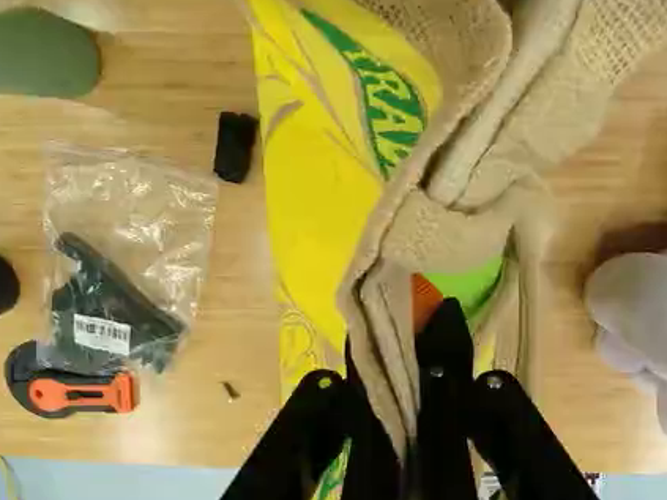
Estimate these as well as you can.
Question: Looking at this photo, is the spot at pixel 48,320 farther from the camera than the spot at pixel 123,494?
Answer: No

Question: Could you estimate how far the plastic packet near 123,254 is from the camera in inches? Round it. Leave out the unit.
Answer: 16

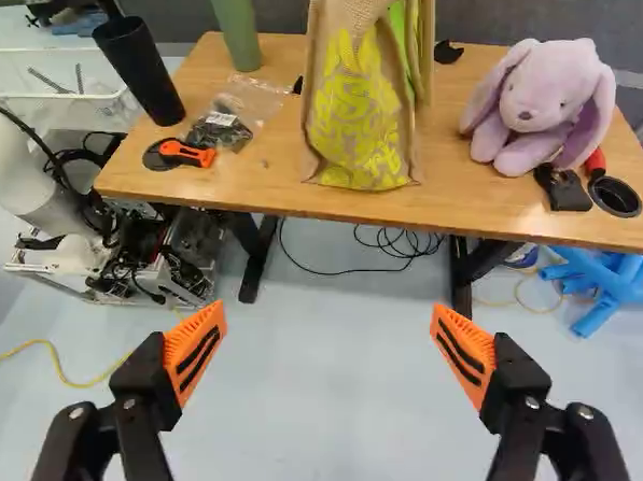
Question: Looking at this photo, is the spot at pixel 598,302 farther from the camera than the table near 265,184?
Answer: Yes

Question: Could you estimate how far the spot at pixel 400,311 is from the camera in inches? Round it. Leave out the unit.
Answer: 42

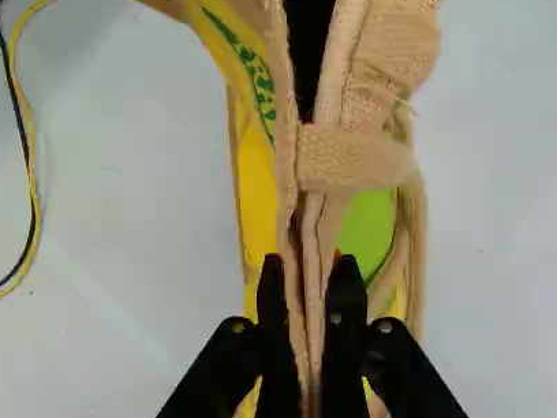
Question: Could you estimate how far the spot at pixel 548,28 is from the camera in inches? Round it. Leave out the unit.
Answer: 26

